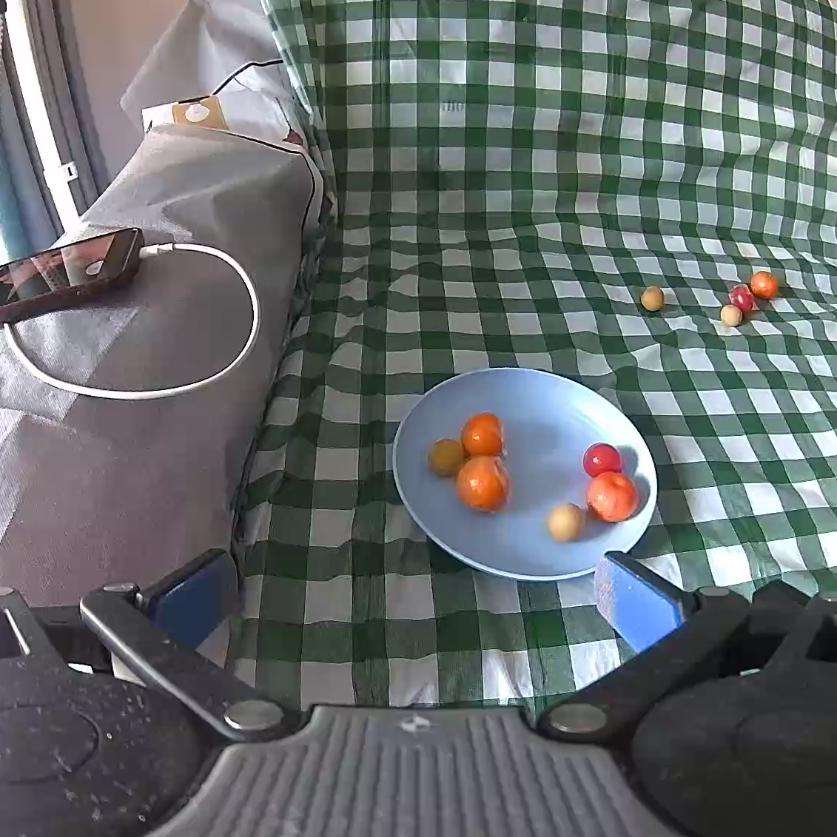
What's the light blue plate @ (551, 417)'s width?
Approx. 0.191 meters.
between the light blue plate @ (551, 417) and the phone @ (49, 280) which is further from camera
The light blue plate.
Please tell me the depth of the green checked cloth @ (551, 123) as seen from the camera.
Approx. 0.598 meters.
